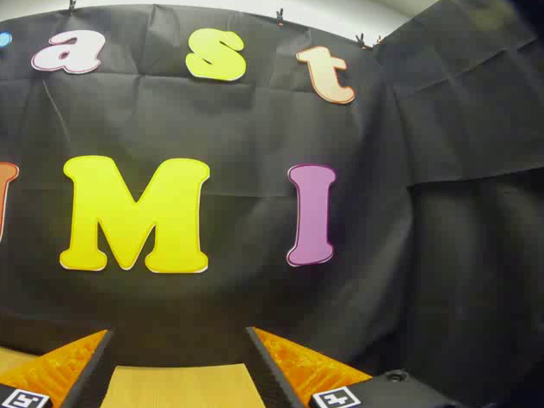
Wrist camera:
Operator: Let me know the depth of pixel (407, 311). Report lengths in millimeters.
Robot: I'd say 836 millimeters.
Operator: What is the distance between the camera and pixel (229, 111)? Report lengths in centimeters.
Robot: That's 73.7 centimeters.
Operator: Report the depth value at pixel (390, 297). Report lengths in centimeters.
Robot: 84.5 centimeters.
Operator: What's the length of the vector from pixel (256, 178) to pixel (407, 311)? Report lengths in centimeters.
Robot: The distance is about 74.5 centimeters.
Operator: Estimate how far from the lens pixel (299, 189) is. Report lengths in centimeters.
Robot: 75.8 centimeters from the camera.
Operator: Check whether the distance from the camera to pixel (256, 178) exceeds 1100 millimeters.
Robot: no
